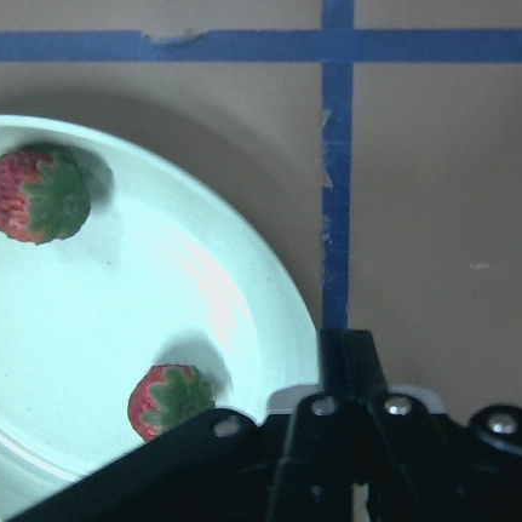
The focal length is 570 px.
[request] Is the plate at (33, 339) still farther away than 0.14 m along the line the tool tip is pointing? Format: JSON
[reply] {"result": false}
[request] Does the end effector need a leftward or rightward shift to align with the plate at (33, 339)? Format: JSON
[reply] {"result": "left"}
